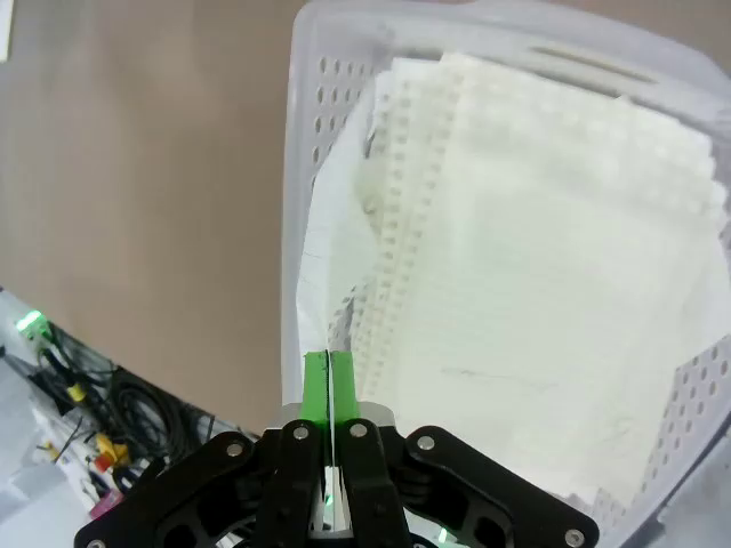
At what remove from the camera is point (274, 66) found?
210mm

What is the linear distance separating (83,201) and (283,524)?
0.36m

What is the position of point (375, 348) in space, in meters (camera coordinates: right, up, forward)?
(0.005, -0.037, 0.240)

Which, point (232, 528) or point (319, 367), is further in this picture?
point (319, 367)

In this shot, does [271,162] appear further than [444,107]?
Yes

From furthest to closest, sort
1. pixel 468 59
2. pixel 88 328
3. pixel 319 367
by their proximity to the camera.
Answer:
pixel 88 328, pixel 468 59, pixel 319 367

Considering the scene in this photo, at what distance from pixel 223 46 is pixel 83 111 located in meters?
0.16

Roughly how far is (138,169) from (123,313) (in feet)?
0.49

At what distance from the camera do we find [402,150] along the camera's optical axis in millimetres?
189

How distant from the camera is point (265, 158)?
0.775 feet

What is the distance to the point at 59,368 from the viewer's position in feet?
2.06

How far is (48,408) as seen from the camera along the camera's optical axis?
2.631 feet

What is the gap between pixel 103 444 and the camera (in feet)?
2.44

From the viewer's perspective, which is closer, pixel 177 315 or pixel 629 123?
pixel 629 123

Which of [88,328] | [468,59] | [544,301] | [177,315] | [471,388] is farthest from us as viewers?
[88,328]

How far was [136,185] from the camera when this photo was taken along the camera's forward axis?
0.28m

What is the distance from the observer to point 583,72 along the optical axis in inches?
5.76

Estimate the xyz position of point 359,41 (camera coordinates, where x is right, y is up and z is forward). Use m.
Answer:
(-0.003, 0.102, 0.154)

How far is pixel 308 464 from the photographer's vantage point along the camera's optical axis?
0.09m

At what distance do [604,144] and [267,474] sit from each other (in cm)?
18.8

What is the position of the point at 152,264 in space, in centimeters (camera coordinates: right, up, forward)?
(-17.4, 1.6, 30.8)

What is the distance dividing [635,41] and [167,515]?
7.22 inches

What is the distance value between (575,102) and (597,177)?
0.120ft
